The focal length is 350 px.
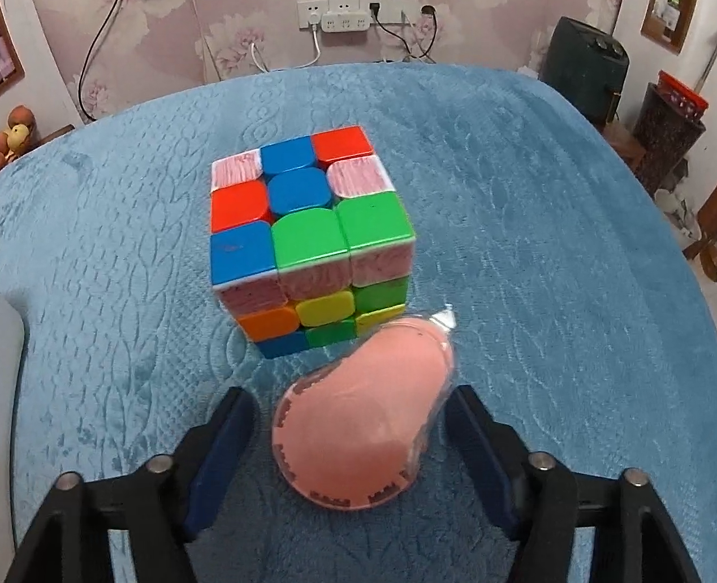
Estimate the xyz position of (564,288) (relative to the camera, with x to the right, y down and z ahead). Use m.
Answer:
(0.096, -0.002, 0.144)

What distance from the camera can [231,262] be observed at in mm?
86

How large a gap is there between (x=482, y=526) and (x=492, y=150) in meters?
0.20

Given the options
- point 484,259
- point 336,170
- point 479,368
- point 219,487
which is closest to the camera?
point 219,487

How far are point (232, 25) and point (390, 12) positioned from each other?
1.470 ft

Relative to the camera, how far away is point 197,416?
116 millimetres

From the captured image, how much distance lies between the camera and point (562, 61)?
737 mm

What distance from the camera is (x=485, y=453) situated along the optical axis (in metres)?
0.08

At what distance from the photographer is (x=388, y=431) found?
0.328 feet

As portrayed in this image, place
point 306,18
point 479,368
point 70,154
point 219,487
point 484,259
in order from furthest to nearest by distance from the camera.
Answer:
point 306,18, point 70,154, point 484,259, point 479,368, point 219,487

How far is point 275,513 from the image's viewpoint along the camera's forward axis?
0.10 m

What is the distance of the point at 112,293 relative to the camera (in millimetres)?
144

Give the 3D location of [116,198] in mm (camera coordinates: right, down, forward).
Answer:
(-157, -62, 182)

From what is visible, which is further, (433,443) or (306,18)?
(306,18)

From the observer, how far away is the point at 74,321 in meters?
0.14

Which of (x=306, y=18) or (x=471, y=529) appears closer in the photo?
(x=471, y=529)

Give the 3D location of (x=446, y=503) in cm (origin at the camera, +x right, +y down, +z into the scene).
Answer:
(3.0, 7.2, 10.1)

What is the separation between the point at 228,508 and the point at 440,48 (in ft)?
3.87

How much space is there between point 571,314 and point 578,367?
25mm

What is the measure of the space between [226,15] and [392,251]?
103.7 centimetres

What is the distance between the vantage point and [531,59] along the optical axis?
2.965 feet

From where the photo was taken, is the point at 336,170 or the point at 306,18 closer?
the point at 336,170

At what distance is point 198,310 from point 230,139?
5.00 inches
